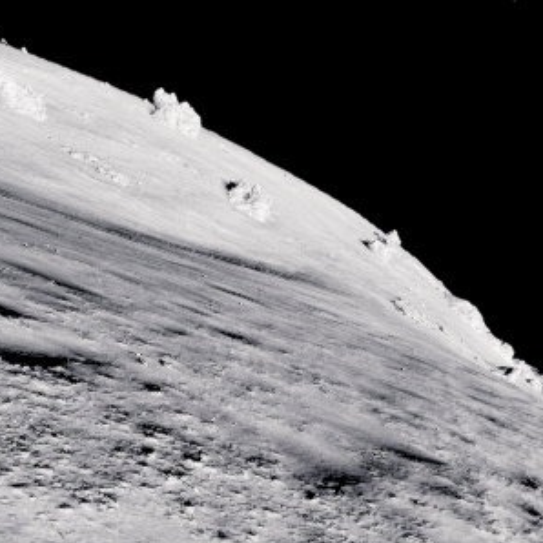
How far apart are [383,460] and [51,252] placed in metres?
5.78

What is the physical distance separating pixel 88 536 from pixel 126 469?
0.67 m

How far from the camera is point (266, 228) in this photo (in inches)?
2489

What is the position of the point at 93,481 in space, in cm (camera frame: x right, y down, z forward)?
(-81, 97, 256)

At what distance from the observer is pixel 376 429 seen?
5905 mm

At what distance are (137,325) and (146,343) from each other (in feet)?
2.07

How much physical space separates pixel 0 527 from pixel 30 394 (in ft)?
4.29

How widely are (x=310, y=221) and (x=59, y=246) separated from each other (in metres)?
71.4

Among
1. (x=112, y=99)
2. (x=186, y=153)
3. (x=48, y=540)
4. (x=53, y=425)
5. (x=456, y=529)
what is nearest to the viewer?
(x=48, y=540)

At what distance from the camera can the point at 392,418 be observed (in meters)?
6.82

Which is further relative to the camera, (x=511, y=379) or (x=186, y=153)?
(x=186, y=153)

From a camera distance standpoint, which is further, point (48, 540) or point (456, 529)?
point (456, 529)

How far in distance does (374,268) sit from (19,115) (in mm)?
45310

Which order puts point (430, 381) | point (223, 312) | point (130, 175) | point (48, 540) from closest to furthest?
point (48, 540) < point (223, 312) < point (430, 381) < point (130, 175)

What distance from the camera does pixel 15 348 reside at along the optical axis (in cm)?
386

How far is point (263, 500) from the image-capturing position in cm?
309

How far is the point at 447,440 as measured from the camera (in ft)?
22.6

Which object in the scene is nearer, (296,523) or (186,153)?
(296,523)

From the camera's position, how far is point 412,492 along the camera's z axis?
432 centimetres

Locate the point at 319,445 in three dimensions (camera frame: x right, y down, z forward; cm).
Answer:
(39, 142, 454)

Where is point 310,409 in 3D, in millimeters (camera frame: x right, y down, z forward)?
(388, 1378, 5589)

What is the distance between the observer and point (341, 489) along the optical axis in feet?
12.3

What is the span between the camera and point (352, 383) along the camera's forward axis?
26.3 ft
